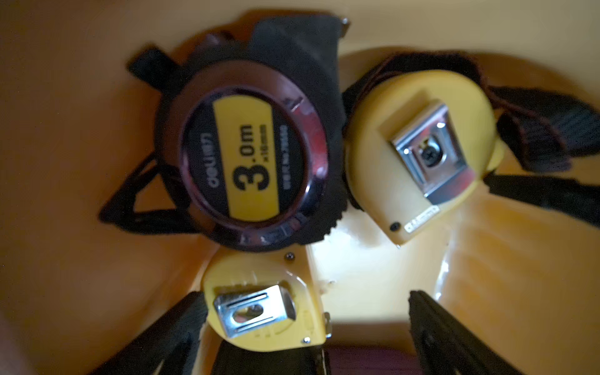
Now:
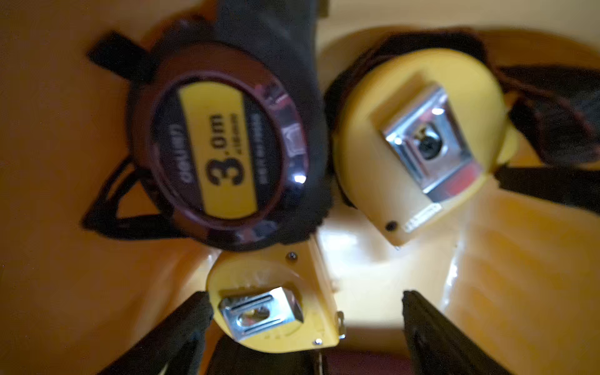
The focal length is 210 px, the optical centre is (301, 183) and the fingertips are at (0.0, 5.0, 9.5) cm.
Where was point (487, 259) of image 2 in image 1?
[475, 256]
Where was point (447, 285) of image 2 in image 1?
[439, 280]
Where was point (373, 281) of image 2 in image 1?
[370, 278]
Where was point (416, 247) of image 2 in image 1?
[412, 245]
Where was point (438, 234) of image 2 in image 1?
[432, 233]
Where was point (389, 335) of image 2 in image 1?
[383, 329]
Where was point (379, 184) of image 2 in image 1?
[386, 188]
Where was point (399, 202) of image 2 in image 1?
[403, 205]
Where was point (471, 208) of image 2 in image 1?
[462, 210]
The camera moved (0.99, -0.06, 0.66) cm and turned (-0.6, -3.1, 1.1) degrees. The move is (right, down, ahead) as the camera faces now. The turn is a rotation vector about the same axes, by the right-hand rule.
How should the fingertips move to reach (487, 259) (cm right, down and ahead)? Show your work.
Same point in image 1: (475, 256)
Lens distortion: small
With the camera's turn undone = (475, 256) rotated by (0.6, 3.1, -1.1) degrees = (496, 253)
Parallax in x = 496 − 487 = 9 px, too small to triangulate
Estimated depth ≈ 10.2 cm
Right of the camera ≈ 9.0 cm
Down from the camera ≈ 3.5 cm
Offset = (right, down, depth) − fingertips = (9.0, 3.5, 10.2) − (0.0, 5.0, 9.5) = (9.0, -1.5, 0.7) cm
Would the fingertips close on that exact spot? no
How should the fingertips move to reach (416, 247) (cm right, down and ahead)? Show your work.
Same point in image 1: (412, 245)
Lens distortion: small
With the camera's turn undone = (412, 245) rotated by (0.6, 3.1, -1.1) degrees = (428, 242)
Parallax in x = 428 − 416 = 12 px
Pixels from centre = 428 − 301 = 127 px
Depth = (focal length × move right − pixels from centre × move ahead) / parallax = (210 × 0.99 − 127 × 0.66) / 12 = (207.9 − 83.82) / 12 = 124.08 / 12 = 10.3 cm
Right of the camera ≈ 5.7 cm
Down from the camera ≈ 2.9 cm
Offset = (right, down, depth) − fingertips = (5.7, 2.9, 10.3) − (0.0, 5.0, 9.5) = (5.7, -2.1, 0.8) cm
Would the fingertips close on that exact spot? no
